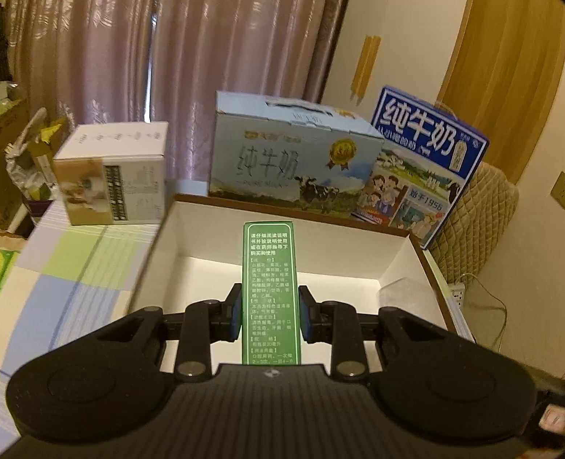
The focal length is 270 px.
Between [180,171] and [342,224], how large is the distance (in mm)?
1271

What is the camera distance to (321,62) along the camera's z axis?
1.099 meters

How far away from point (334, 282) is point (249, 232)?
0.306 meters

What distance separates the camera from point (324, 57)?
1086mm

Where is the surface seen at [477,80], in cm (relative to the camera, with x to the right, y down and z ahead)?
(45.9, -34.4, 44.2)

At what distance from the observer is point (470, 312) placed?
844 mm

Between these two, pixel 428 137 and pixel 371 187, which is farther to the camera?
pixel 371 187

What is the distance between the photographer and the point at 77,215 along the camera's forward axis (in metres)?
0.361

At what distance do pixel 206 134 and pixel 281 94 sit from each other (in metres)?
0.431

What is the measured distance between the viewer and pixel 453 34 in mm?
393

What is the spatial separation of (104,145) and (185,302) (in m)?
0.268

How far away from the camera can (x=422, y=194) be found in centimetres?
48.9

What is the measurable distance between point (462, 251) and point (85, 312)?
953 mm

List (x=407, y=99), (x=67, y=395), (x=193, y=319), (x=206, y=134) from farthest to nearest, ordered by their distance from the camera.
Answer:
(x=206, y=134) > (x=407, y=99) > (x=193, y=319) > (x=67, y=395)

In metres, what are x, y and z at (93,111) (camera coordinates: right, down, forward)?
(-0.983, -0.619, 1.072)

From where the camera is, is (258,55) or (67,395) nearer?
(67,395)

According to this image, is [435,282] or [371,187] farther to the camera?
[371,187]

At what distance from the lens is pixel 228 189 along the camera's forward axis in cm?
42.0

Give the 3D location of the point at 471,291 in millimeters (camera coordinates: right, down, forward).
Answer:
(741, 245, 853)

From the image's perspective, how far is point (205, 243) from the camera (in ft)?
1.238

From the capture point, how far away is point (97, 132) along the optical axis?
1.188ft

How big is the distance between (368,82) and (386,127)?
437mm

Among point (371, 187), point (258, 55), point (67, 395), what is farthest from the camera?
point (258, 55)
